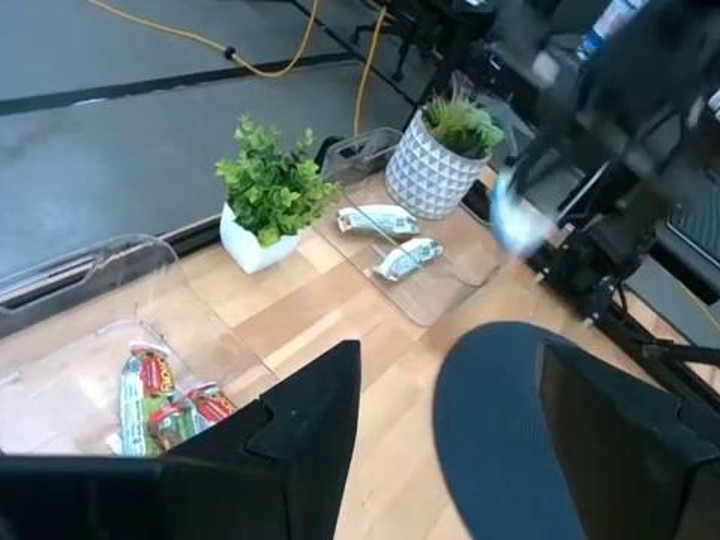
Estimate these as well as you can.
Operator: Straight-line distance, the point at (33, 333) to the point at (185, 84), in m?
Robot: 1.988 m
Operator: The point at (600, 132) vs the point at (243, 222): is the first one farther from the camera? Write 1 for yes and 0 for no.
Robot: 0
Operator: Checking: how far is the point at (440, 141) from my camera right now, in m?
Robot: 0.718 m
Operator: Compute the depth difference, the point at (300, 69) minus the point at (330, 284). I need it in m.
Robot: 2.039 m
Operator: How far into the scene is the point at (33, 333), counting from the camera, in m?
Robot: 0.438 m
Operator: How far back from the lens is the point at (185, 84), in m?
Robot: 2.165 m
